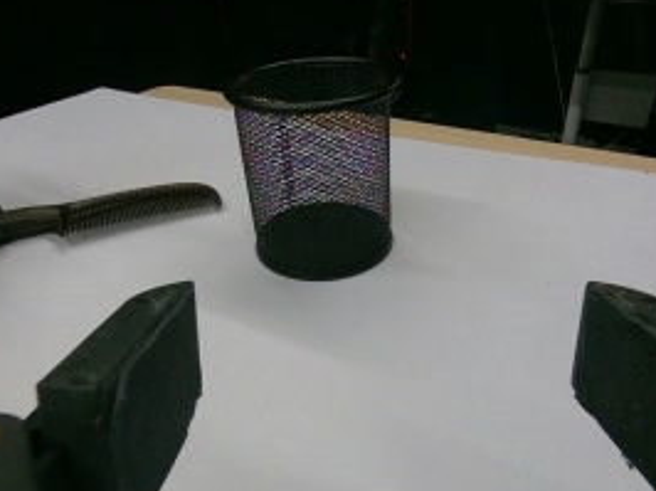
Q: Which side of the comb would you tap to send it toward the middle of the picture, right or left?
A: Left
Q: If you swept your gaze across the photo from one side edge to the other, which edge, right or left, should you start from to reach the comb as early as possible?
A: Left
